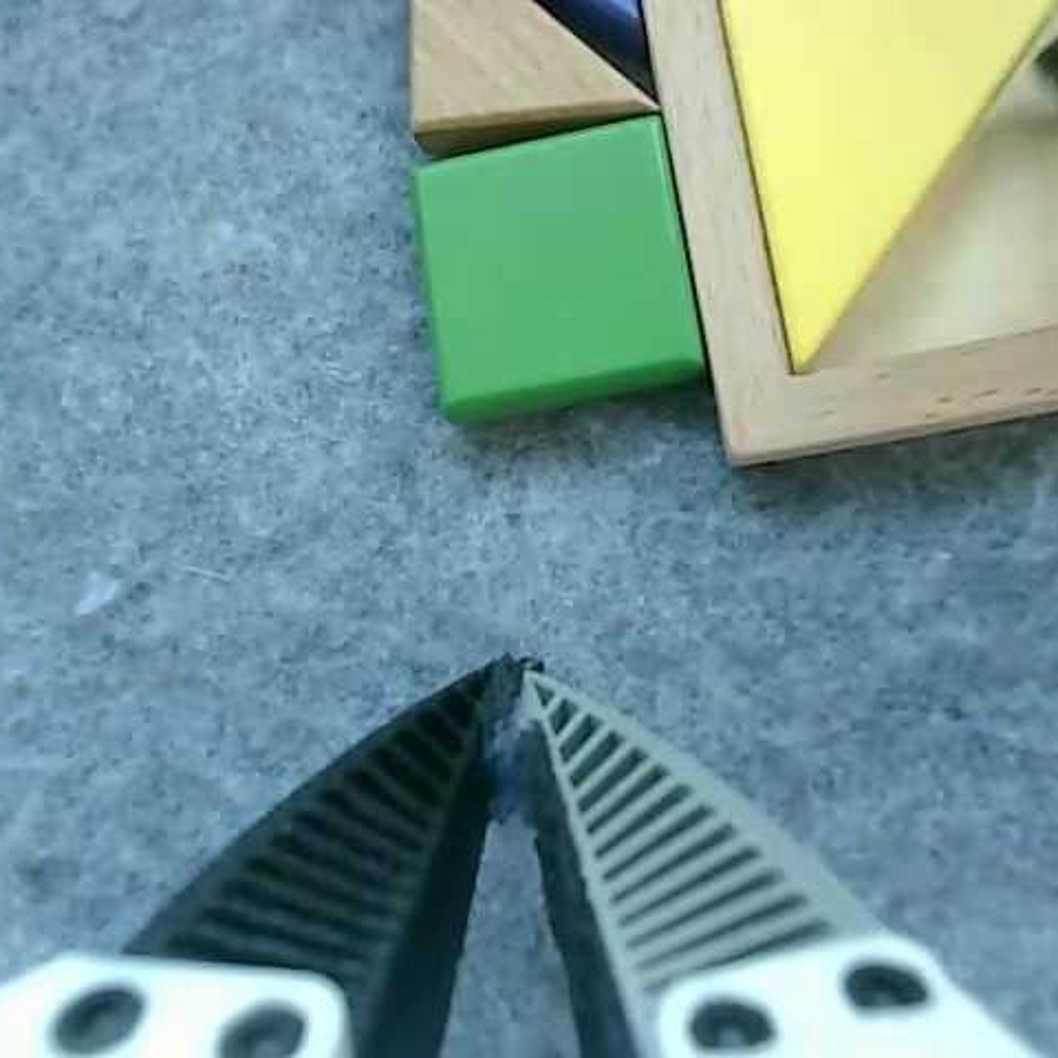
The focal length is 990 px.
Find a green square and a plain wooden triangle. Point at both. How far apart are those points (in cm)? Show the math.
Green square: pixel (558, 270), depth: about 12.9 cm
Plain wooden triangle: pixel (508, 62), depth: about 13.2 cm
Gap in the image plane: about 2.9 cm
Depth gap = 13.2 - 12.9 = 0.3 cm
Distance = sqrt(gap in the image plane^2 + depth gap^2) = sqrt(2.9^2 + 0.3^2) = 2.9 cm
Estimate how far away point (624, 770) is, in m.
0.10
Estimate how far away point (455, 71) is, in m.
0.13
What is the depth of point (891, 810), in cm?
12.5
